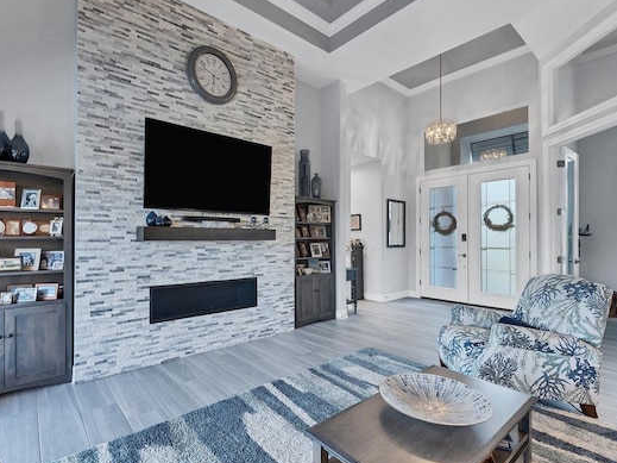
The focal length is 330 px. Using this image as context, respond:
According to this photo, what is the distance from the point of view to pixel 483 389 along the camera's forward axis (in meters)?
1.74

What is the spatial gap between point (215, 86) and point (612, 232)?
6.31m

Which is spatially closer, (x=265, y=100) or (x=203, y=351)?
(x=203, y=351)

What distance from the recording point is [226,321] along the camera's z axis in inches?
148

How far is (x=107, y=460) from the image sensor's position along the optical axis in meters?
1.71

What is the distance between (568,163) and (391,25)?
320cm

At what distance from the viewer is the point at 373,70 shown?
499cm

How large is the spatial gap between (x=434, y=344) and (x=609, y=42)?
12.5 feet

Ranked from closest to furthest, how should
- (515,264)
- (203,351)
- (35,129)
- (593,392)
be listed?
(593,392) → (35,129) → (203,351) → (515,264)

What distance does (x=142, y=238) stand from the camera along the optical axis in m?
3.04

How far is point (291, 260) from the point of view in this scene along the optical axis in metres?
4.52

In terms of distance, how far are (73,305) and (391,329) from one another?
12.2ft

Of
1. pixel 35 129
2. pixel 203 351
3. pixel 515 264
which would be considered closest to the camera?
pixel 35 129

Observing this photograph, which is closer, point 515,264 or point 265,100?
point 265,100

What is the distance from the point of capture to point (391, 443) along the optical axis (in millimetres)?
1270

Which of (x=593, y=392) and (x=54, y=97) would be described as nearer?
(x=593, y=392)

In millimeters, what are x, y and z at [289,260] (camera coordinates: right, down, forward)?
(-279, 400, 4500)

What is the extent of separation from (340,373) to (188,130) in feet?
9.44

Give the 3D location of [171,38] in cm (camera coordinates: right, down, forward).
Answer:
(-146, -204, 340)

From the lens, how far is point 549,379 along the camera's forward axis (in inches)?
92.7

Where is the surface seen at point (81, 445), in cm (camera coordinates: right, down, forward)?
(-138, 130, 184)

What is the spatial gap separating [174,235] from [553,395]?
3315mm

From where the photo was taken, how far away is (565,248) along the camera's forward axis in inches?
182
